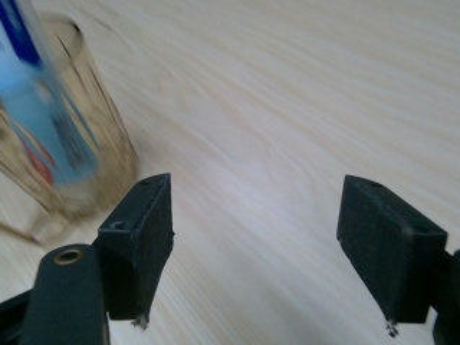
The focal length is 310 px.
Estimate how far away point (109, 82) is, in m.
0.305
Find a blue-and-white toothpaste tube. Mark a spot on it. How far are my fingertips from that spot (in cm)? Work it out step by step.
Where the fingertips would meet: pixel (249, 190), depth ≈ 11.2 cm
Blue-and-white toothpaste tube: pixel (2, 22), depth ≈ 13.6 cm
Ahead = object depth - fingertip depth = 13.6 - 11.2 = 2.4 cm
Right of the fingertips ≈ -10.7 cm
Down from the fingertips ≈ -7.3 cm
Distance = √(ahead² + right² + down²) = √(2.4² + (-10.7)² + (-7.3)²) = 13.2 cm
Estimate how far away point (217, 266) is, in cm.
17.9
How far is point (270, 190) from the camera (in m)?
0.207
